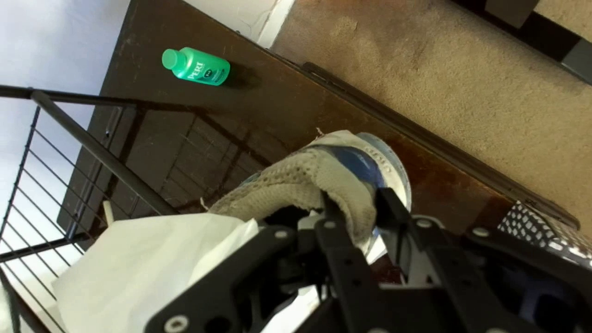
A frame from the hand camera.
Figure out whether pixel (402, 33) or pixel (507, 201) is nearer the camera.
pixel (507, 201)

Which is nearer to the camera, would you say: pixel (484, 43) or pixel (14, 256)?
pixel (14, 256)

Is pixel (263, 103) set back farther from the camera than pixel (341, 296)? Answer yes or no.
yes

